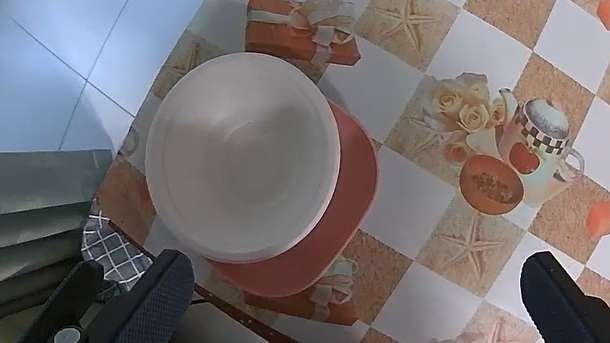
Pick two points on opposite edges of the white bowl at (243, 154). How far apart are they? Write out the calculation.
Physical span ≈ 12.4 cm
Edge pixels: (242, 53), (242, 262)
Span in the image = 262 − 53 = 209 px
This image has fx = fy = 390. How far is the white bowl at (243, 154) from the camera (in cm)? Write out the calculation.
Depth = focal length × physical span / span in the image = 390 × 12.4 / 209 = 23.1 cm
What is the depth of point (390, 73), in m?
0.284
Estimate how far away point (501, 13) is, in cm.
27.6
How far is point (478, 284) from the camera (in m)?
0.267
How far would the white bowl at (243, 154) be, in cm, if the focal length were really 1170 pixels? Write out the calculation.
Depth = focal length × physical span / span in the image = 1170 × 12.4 / 209 = 69.4 cm
